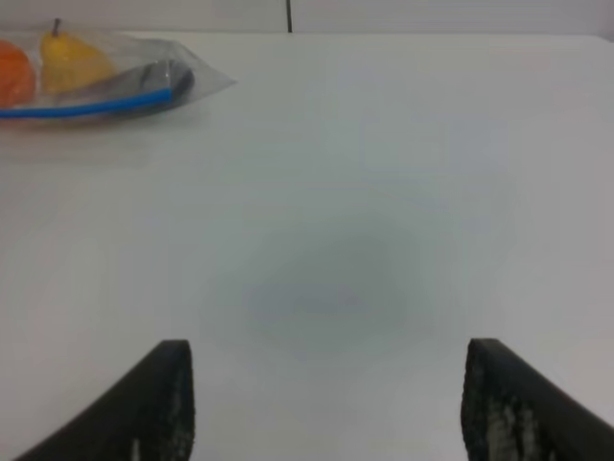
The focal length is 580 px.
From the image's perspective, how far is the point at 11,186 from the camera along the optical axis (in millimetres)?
527

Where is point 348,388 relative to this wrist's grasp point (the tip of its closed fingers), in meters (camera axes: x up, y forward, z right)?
(-0.074, 0.270, 0.024)

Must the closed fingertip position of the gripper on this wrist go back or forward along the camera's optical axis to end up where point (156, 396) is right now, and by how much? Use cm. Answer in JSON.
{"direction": "back", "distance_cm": 2.4}

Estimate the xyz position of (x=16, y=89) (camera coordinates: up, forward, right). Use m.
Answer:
(0.136, 0.564, -0.279)

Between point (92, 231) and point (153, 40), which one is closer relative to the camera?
point (92, 231)

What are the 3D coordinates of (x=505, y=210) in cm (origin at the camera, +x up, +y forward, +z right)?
(1.8, 49.4, 16.5)

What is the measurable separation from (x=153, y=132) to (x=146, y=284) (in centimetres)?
18.7

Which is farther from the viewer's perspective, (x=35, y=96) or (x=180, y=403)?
(x=35, y=96)

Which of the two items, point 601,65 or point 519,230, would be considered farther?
point 601,65

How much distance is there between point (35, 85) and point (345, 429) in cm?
44.3

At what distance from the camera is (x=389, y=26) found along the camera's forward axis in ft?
2.25

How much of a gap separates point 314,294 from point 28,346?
8.15 inches

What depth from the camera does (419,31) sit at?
68.7 cm

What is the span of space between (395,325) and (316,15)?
0.42 metres

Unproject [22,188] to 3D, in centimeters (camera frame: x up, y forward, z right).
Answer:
(3.9, 52.6, -25.5)

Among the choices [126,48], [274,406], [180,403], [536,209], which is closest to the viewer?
[180,403]

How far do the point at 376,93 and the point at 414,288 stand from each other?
250 millimetres

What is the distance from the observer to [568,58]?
2.106ft

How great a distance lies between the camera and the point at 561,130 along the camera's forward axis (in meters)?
0.56

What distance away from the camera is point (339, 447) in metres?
0.36

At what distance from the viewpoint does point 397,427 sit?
372 millimetres

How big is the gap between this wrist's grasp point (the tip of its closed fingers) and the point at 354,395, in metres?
0.28

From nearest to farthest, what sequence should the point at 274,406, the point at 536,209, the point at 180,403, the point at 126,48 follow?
the point at 180,403, the point at 274,406, the point at 536,209, the point at 126,48

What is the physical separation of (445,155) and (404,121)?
6.1 centimetres

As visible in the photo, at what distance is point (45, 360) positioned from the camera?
0.41m

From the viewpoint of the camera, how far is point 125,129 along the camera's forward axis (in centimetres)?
57.6

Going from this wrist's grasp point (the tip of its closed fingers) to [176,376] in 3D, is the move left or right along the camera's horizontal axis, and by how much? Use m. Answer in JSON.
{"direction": "left", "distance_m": 0.026}
